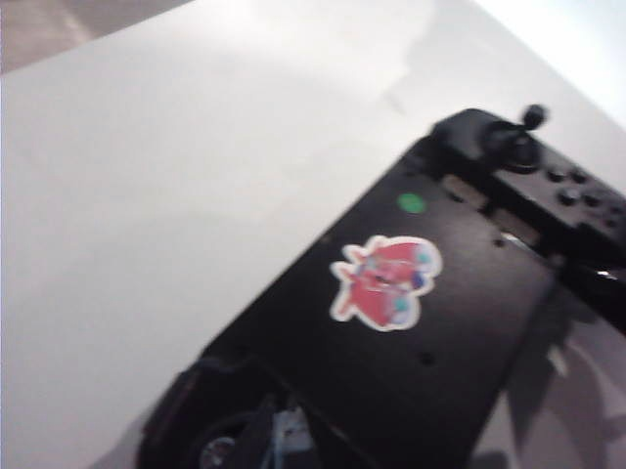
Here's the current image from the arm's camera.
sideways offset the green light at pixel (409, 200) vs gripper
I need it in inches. 1.8 in right.
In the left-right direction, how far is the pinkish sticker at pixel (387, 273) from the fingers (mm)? 34 mm right.
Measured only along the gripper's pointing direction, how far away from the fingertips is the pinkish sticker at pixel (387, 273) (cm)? ~7.7 cm.
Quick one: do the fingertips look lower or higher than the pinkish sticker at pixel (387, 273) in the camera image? Lower.
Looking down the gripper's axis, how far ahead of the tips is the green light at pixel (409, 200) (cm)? ~11.0 cm.
